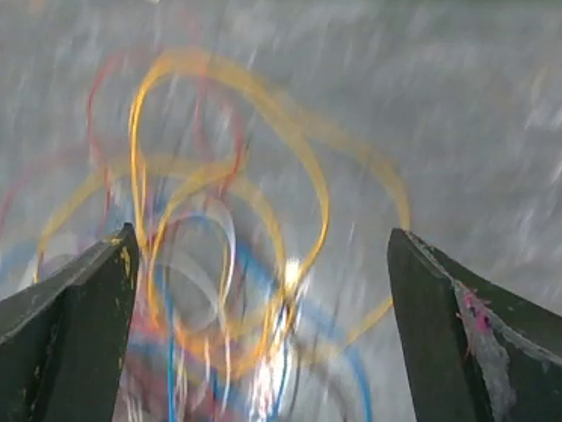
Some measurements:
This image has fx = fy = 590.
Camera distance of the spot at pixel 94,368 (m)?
The distance from the camera to the spot at pixel 94,368 is 0.11 m.
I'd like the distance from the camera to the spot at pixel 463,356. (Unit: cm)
The estimated depth of the spot at pixel 463,356 from the camera is 10 cm.
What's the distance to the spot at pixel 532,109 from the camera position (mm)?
Relative to the camera, the spot at pixel 532,109 sits at a depth of 316 mm.
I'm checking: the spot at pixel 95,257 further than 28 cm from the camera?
No.
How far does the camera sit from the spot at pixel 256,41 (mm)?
The camera sees the spot at pixel 256,41 at a depth of 371 mm.
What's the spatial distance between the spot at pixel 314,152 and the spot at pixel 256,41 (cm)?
From the spot at pixel 314,152 to the spot at pixel 256,41 it is 8 cm.
